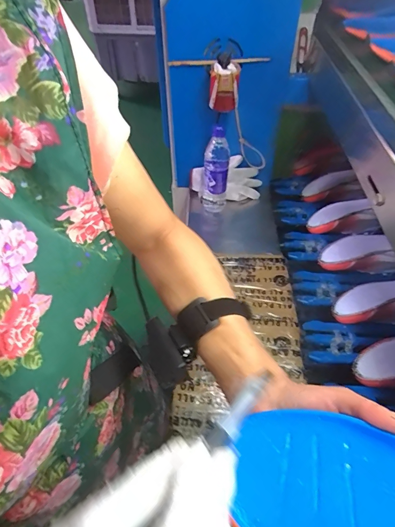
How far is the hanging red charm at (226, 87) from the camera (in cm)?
79.0
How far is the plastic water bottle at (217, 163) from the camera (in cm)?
89.1
